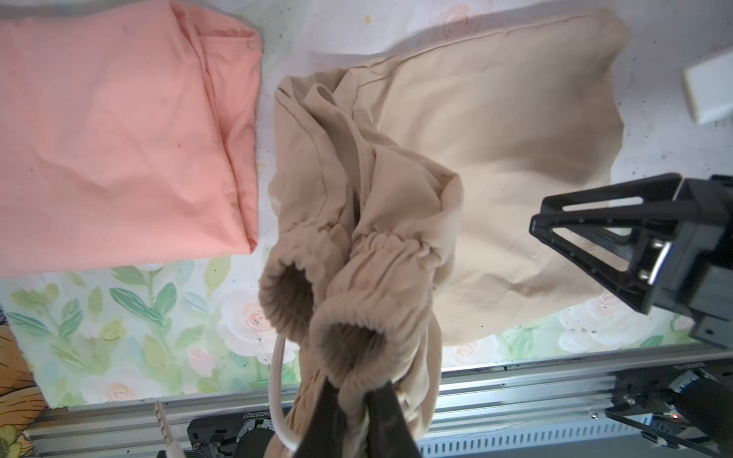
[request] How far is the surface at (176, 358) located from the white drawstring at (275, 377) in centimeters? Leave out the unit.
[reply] 22.1
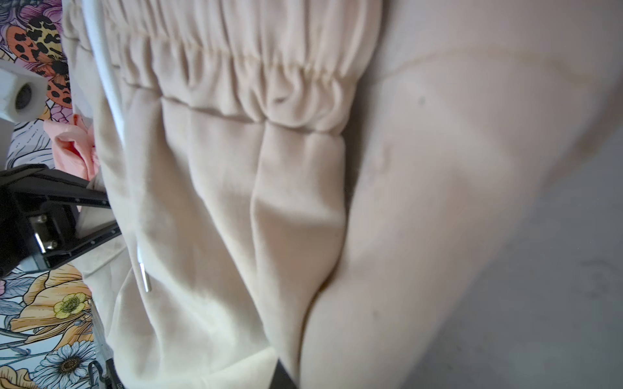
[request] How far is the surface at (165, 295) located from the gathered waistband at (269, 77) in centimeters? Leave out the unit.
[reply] 11.7
